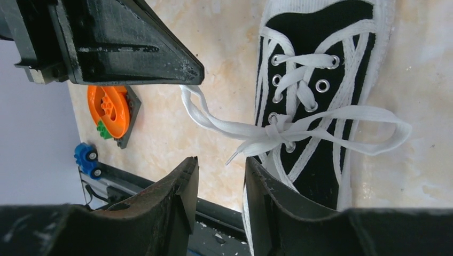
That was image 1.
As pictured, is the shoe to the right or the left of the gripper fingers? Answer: right
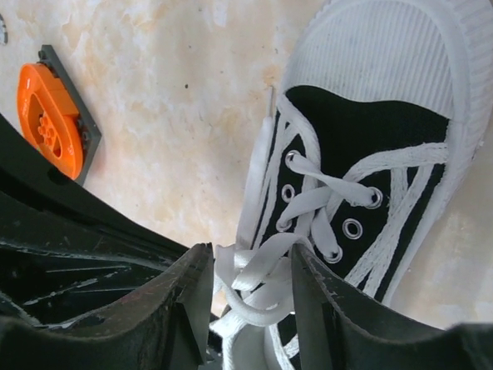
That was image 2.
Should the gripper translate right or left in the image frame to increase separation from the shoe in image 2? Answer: left
